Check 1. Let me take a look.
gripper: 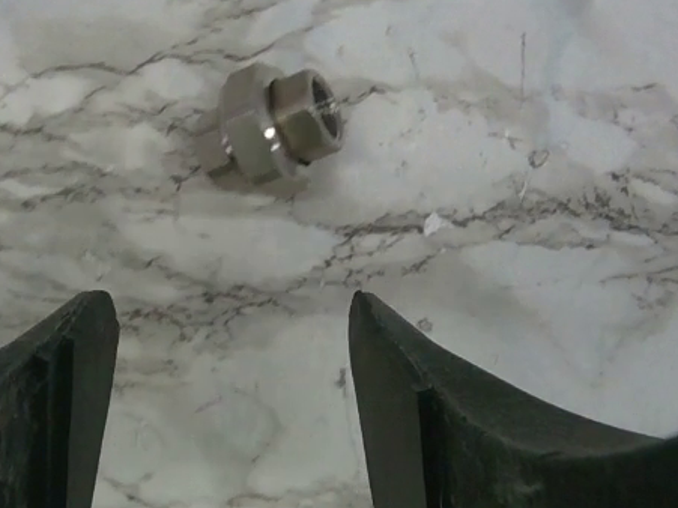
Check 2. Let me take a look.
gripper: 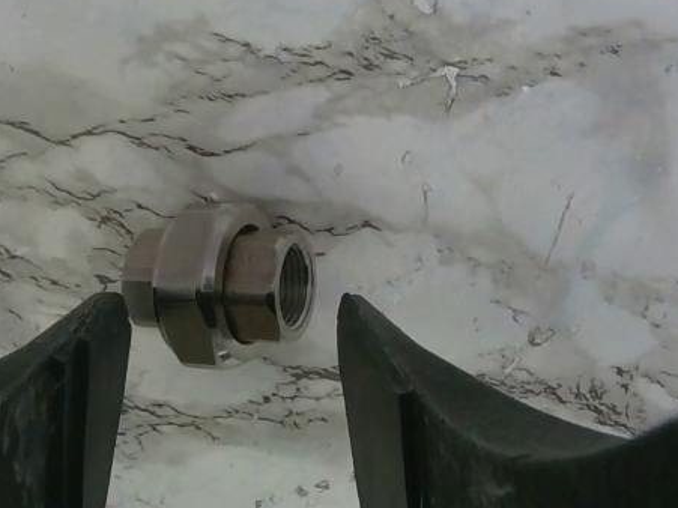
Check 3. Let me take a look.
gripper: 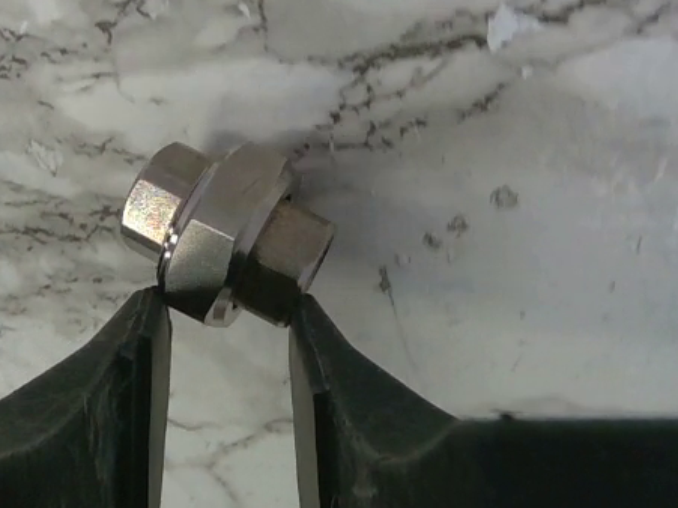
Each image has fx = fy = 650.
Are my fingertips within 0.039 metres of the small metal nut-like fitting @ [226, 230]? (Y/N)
Y.
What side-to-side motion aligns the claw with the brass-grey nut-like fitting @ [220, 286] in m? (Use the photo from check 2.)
Left by 0.002 metres.
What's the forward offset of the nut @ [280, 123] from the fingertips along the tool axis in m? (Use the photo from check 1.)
Approx. 0.066 metres.
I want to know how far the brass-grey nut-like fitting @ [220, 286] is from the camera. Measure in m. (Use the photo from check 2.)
Approx. 0.147 metres.
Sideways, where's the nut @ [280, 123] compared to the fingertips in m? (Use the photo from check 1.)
Right by 0.013 metres.
